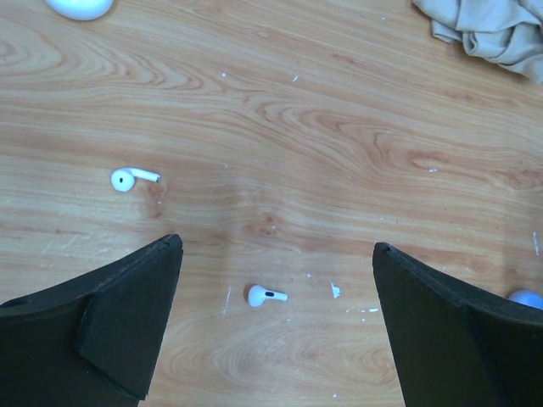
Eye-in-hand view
**Question:** How far must I push the gripper forward so the fingertips line up with the small white earbud near (x=259, y=294) (centimetres)? A rough figure will do.
**Answer:** 3 cm.

**Question:** Does the small white earbud near (x=259, y=294) lie left or right of the jaws?
**Answer:** Left.

